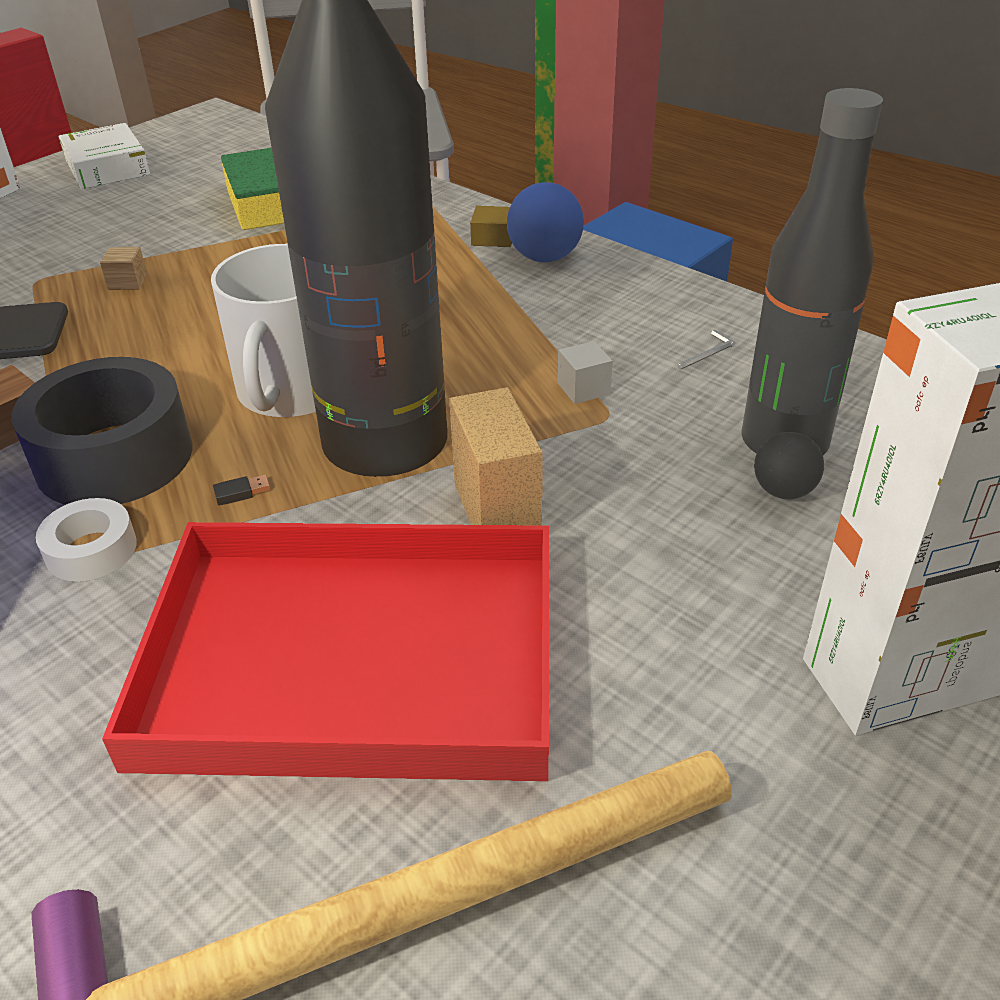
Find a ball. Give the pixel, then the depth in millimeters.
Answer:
[545, 222], 860 millimeters

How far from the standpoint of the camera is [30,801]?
0.502 m

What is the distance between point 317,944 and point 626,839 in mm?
142

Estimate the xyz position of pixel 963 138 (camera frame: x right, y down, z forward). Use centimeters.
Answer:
(145.7, -113.6, 323.7)

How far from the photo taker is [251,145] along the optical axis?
3.680 ft

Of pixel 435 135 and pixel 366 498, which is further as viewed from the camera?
pixel 435 135

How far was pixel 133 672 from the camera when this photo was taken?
1.727 feet

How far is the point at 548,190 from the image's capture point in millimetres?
865

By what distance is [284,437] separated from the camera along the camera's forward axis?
28.38 inches

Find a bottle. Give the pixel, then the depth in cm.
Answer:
(816, 284), 60.3 cm

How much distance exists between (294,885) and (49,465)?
1.080 feet

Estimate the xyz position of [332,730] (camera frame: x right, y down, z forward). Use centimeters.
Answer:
(-8.6, 11.8, 52.7)

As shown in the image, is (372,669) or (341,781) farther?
(372,669)

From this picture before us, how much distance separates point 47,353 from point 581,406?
421 millimetres

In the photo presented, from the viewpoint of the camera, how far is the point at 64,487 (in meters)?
0.659

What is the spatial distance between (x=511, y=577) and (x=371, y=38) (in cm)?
30.3

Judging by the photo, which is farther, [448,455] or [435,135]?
[435,135]

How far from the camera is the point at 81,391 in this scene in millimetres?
708

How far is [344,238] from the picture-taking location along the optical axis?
574 mm
